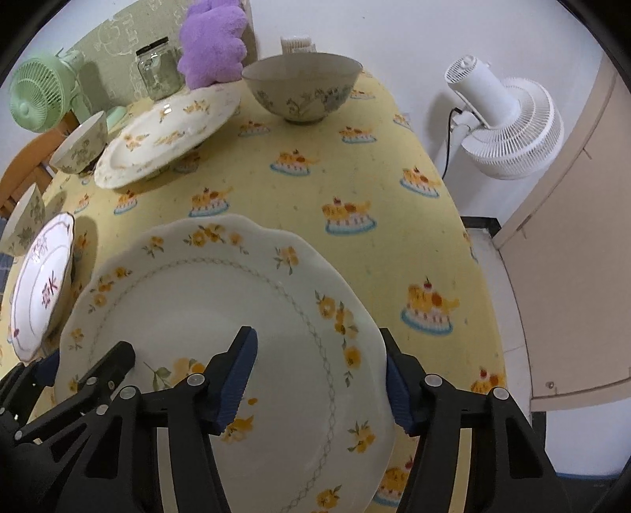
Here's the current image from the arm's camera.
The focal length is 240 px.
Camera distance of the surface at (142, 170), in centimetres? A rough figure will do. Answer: Approx. 17 centimetres
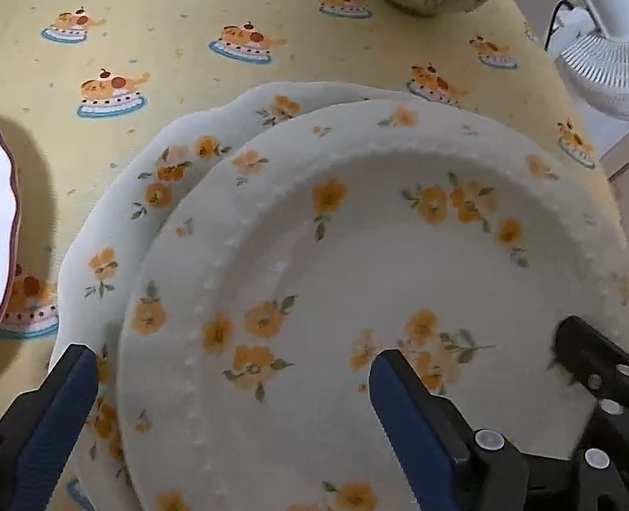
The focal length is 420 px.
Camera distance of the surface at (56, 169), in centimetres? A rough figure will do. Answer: Approx. 17 centimetres
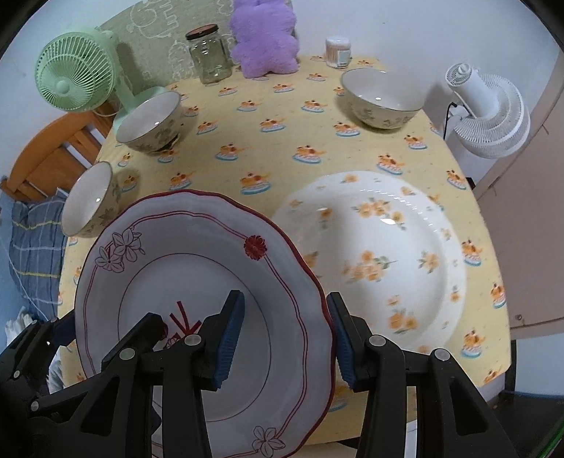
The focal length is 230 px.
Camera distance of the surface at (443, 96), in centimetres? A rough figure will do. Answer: Approx. 52 centimetres
